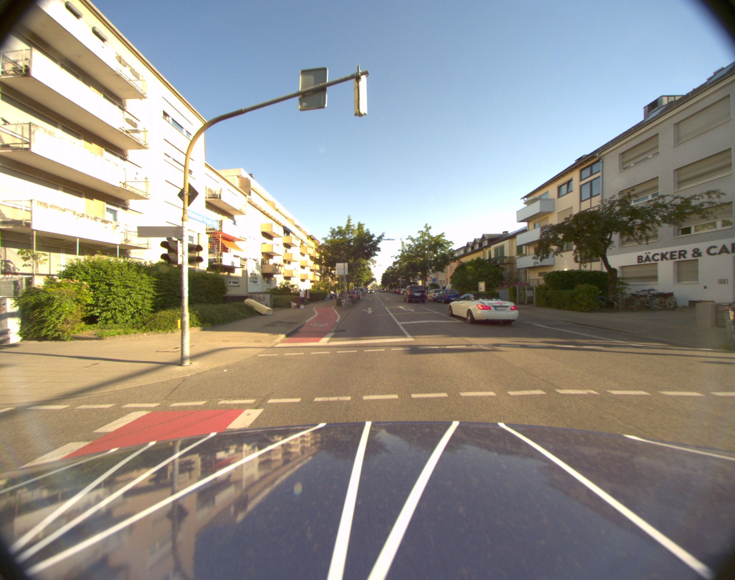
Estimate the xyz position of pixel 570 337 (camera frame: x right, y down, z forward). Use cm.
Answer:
(643, 142, 826)

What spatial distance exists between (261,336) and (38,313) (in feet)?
21.7

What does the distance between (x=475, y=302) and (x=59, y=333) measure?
14.7 m

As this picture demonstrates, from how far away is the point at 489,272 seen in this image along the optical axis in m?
30.9

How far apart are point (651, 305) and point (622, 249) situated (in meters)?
7.57

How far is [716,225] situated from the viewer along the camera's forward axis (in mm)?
14148

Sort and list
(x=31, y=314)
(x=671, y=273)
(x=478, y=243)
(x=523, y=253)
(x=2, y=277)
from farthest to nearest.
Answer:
1. (x=478, y=243)
2. (x=523, y=253)
3. (x=671, y=273)
4. (x=2, y=277)
5. (x=31, y=314)

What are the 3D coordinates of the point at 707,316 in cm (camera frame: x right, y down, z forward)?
(1159, 81, 884)

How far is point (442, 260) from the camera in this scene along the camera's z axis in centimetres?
3564

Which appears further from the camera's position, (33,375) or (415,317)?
(415,317)

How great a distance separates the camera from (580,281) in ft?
55.2

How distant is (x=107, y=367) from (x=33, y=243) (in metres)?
7.54

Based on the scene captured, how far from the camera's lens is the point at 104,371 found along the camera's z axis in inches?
231

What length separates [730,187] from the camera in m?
13.4

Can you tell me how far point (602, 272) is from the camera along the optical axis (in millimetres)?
17011

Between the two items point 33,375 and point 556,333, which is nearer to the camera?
point 33,375

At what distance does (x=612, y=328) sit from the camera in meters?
9.44

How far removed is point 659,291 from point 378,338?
19983mm

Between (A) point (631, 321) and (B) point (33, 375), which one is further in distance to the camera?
(A) point (631, 321)

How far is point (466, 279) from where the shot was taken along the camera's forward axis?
103 feet

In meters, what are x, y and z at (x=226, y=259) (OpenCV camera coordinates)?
(-12.40, -2.90, 22.40)

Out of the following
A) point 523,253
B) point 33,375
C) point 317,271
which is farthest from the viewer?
point 317,271

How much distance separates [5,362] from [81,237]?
6533 mm
